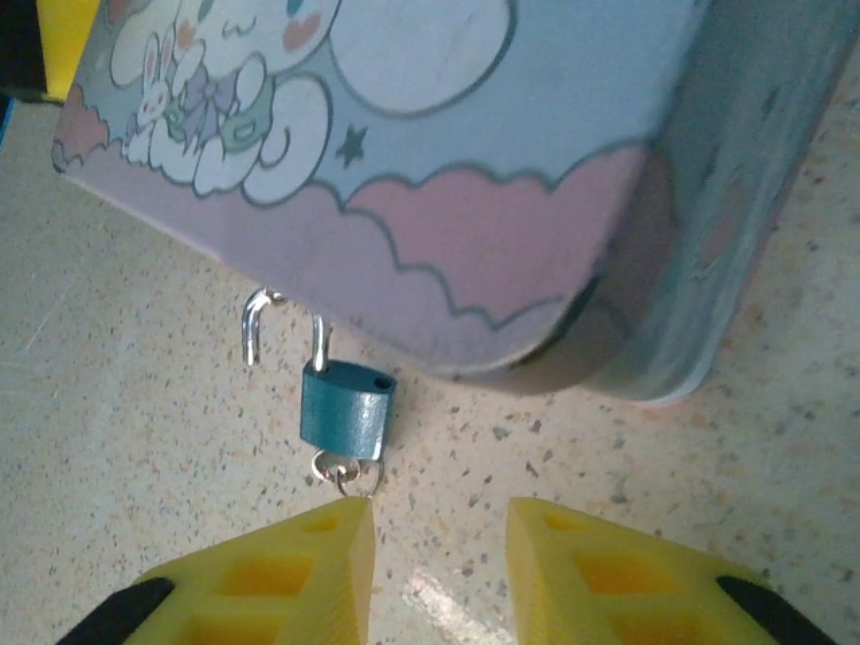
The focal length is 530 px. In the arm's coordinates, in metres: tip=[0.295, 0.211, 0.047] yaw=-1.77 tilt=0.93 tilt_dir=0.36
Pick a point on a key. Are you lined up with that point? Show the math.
Key: pixel (347, 470)
Where the gripper would land if lowered straight down: (532, 512)
Gap right in the picture ≈ -0.058 m
Gap up in the picture ≈ 0.011 m
Picture right, in the arm's axes = (cos(yaw), sin(yaw)) = (cos(-1.77), sin(-1.77)) = (-0.198, -0.980)
Picture up, in the arm's axes = (-sin(yaw), cos(yaw)) = (0.980, -0.198)
Move = gap right × picture right + gap up × picture up = -0.058 × (-0.198, -0.980) + 0.011 × (0.980, -0.198) = (0.022, 0.055) m
Goal = tip + move = (0.295, 0.211) + (0.022, 0.055) = (0.317, 0.266) m
Length of the move = √(0.022² + 0.055²) = 0.059 m
Lined up (within 0.02 m)? 0.059 ≥ 0.02, so no
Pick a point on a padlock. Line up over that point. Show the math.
Padlock: pixel (347, 410)
Where the gripper would land if lowered straight down: (532, 512)
Gap right in the picture ≈ -0.041 m
Gap up in the picture ≈ 0.025 m
Picture right, in the arm's axes = (cos(yaw), sin(yaw)) = (cos(-1.77), sin(-1.77)) = (-0.198, -0.980)
Picture up, in the arm's axes = (-sin(yaw), cos(yaw)) = (0.980, -0.198)
Move = gap right × picture right + gap up × picture up = -0.041 × (-0.198, -0.980) + 0.025 × (0.980, -0.198) = (0.033, 0.035) m
Goal = tip + move = (0.295, 0.211) + (0.033, 0.035) = (0.328, 0.246) m
Length of the move = √(0.033² + 0.035²) = 0.048 m
Lined up before the move (within 0.02 m)? 0.048 ≥ 0.02, so no
